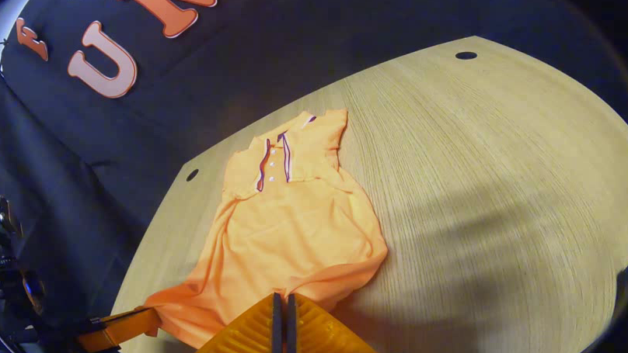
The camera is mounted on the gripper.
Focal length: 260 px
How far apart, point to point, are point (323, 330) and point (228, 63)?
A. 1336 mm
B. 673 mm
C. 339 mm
B. 673 mm

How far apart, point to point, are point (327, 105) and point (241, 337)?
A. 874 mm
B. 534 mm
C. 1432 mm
B. 534 mm

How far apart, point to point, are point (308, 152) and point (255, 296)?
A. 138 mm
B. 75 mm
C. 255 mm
C. 255 mm

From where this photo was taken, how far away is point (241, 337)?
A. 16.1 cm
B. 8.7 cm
B. 8.7 cm

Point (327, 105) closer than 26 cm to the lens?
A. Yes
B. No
B. No

